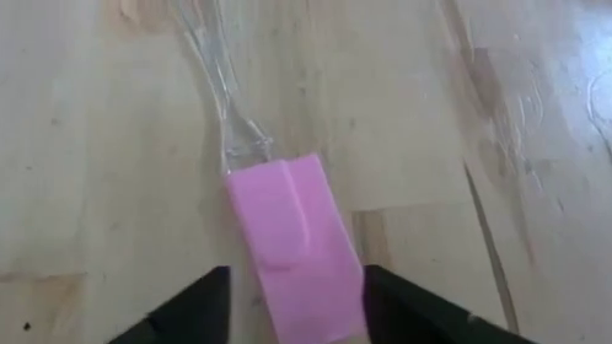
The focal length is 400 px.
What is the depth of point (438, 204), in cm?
13.8
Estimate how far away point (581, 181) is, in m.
0.143
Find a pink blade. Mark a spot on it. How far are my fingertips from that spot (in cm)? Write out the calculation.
Where the fingertips would meet: pixel (307, 288), depth ≈ 10.9 cm
Pink blade: pixel (307, 263), depth ≈ 12.8 cm
Ahead = object depth - fingertip depth = 12.8 - 10.9 = 1.9 cm
Right of the fingertips ≈ 0.2 cm
Down from the fingertips ≈ -0.5 cm
Distance = sqrt(ahead^2 + right^2 + down^2) = sqrt(1.9^2 + 0.2^2 + (-0.5)^2) = 2.0 cm
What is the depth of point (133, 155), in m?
0.140
